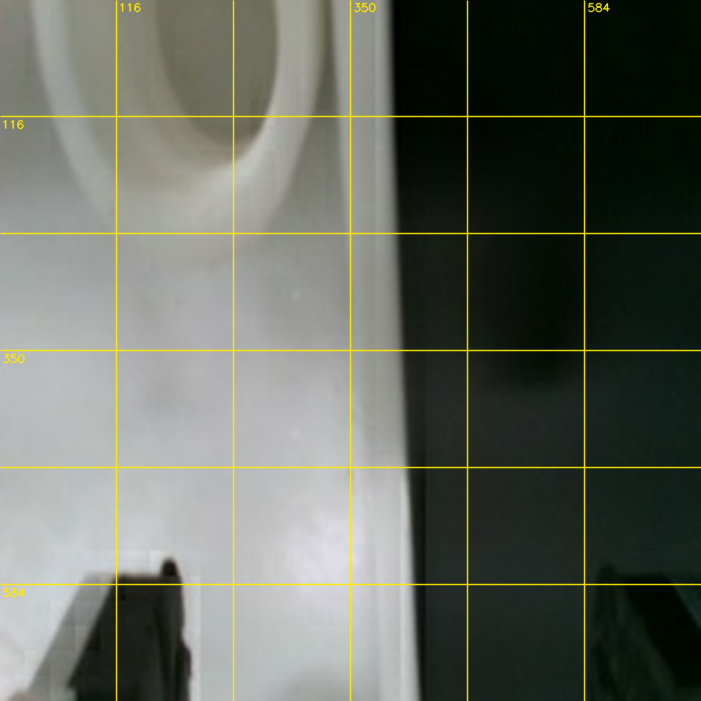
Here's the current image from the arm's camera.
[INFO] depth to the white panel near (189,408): 4 inches
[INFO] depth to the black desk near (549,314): 4 inches
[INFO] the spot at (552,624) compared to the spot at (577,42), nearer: the spot at (577,42)
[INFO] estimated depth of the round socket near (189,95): 3 inches
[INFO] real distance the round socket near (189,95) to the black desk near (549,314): 3 inches
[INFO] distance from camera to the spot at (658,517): 4 inches
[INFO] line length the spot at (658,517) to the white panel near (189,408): 4 inches
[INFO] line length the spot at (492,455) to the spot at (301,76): 2 inches
